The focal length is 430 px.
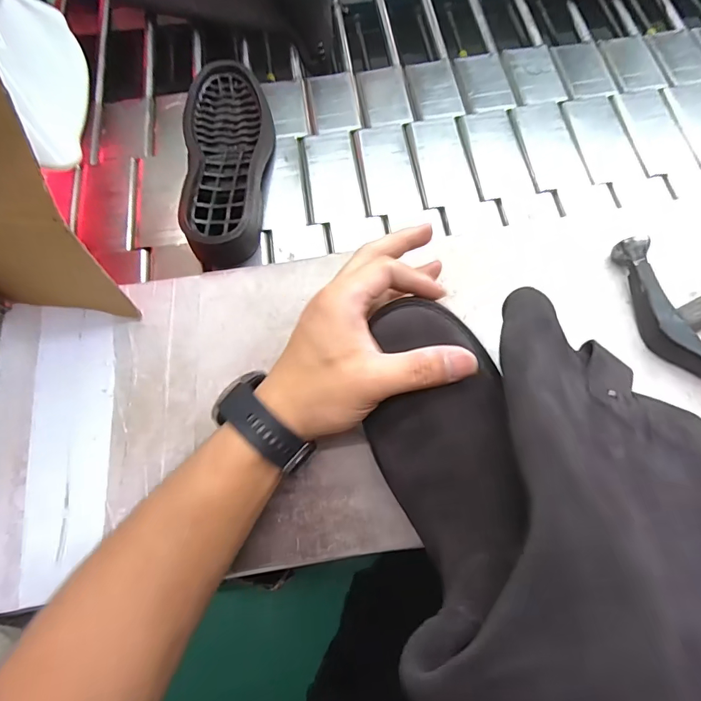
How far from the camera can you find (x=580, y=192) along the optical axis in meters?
0.47

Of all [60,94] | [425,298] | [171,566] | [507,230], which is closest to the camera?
[171,566]

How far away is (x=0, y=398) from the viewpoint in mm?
339

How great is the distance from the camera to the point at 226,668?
97.2 cm

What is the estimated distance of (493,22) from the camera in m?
0.89

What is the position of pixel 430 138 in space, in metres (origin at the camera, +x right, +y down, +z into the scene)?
(0.094, -0.250, 0.502)

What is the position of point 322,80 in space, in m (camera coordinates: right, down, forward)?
(-0.036, -0.343, 0.542)

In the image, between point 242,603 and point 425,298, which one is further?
point 242,603

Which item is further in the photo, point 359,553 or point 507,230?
point 507,230

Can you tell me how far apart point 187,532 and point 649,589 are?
216 mm

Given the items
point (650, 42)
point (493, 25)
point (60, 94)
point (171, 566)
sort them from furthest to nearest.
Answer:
point (493, 25)
point (650, 42)
point (60, 94)
point (171, 566)

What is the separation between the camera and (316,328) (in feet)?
0.85

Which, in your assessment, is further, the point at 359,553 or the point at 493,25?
the point at 493,25

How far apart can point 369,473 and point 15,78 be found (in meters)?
0.38

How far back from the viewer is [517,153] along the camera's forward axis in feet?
1.63

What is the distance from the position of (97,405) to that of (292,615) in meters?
0.94

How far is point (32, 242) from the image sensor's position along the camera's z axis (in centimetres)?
29.1

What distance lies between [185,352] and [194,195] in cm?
18.5

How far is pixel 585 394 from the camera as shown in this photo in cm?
25.4

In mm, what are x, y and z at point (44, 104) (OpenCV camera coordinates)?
(-227, -183, 316)

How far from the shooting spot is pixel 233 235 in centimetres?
41.7

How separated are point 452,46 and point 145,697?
3.587 ft

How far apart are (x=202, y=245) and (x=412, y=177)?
0.804 feet
